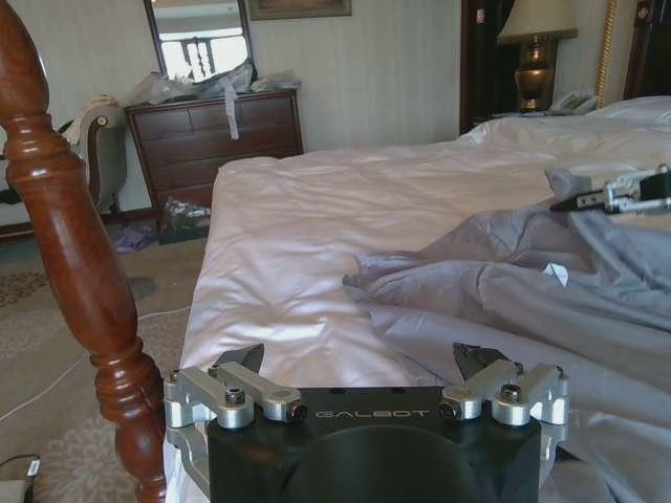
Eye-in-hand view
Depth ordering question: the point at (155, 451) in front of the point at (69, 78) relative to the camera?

yes

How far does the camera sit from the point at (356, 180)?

1.18 m

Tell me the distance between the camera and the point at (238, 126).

2.96 m

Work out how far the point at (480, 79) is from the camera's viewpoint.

3.57 m

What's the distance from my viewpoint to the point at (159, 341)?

1.68 m

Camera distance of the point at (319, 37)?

3.33 m

